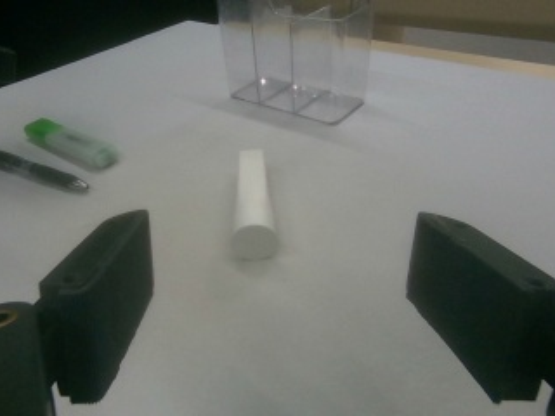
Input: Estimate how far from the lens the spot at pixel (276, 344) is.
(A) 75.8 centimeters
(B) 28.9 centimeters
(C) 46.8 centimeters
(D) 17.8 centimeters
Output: (D)
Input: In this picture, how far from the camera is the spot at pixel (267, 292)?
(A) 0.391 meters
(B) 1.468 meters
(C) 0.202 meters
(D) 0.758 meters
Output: (C)
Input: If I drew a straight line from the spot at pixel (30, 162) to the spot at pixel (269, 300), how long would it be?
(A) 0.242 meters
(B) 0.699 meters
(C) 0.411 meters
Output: (A)
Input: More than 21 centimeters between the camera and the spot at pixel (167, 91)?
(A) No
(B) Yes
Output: (B)
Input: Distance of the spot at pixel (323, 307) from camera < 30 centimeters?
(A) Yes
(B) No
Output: (A)
